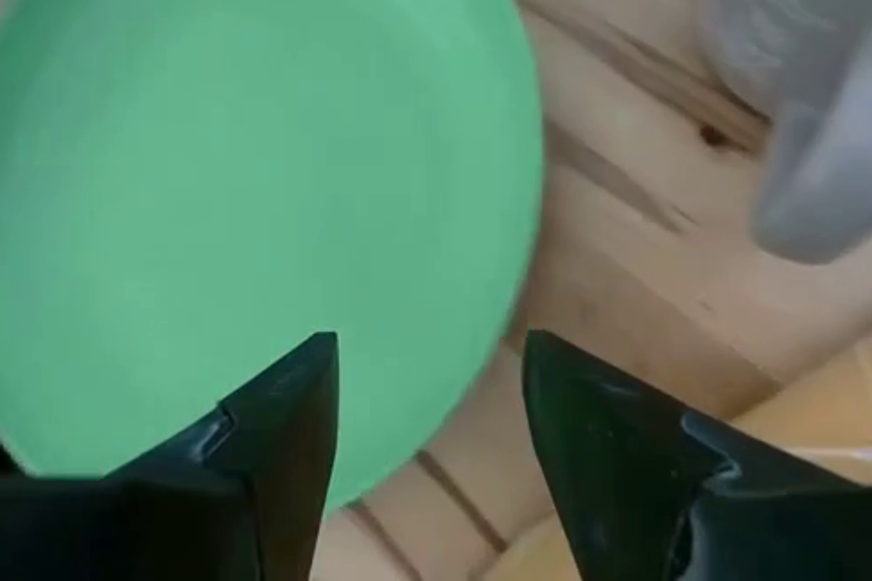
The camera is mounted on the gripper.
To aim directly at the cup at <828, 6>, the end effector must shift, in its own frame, up.
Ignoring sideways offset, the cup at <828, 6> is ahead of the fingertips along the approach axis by 4.2 centimetres.
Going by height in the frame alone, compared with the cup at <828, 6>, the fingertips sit lower.
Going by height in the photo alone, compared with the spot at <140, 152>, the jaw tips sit lower.
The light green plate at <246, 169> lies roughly 15.6 centimetres from the fingertips.
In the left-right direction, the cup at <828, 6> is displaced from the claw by 8.7 centimetres to the right.
